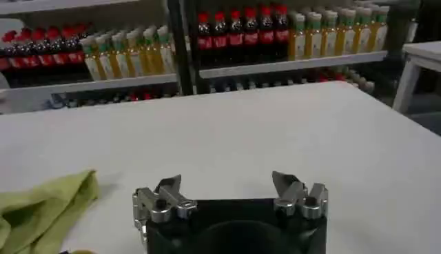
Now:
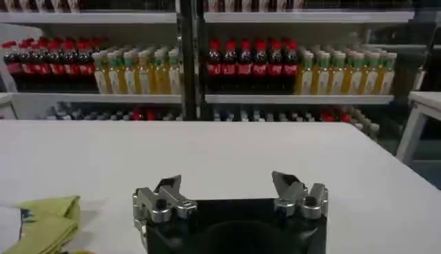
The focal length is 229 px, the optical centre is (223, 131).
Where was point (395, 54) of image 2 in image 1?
[387, 7]
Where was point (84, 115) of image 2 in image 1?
[81, 104]
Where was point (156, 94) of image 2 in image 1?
[150, 75]
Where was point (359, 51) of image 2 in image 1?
[350, 8]
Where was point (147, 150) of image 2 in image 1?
[151, 126]
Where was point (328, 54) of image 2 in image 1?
[319, 15]
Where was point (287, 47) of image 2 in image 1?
[277, 12]
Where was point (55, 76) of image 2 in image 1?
[46, 68]
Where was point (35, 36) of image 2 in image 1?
[17, 28]
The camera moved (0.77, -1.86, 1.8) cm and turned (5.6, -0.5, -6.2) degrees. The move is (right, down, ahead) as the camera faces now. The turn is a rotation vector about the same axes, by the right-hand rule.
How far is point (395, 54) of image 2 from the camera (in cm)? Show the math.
Match in image 1: (387, 7)
Lens distortion: small
With the camera's turn undone = (387, 7) rotated by (-5.6, 0.5, 6.2) degrees = (394, 51)
Shift in y = 51 - 54 = -3 px, too small to triangulate
Depth by eye ≈ 101.6 cm
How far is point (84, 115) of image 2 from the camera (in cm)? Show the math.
Match in image 1: (81, 104)
Lens distortion: small
With the camera's turn undone = (81, 104) rotated by (-5.6, 0.5, 6.2) degrees = (88, 112)
Shift in x = 88 - 84 = 4 px, too small to triangulate
Depth by eye ≈ 126.7 cm
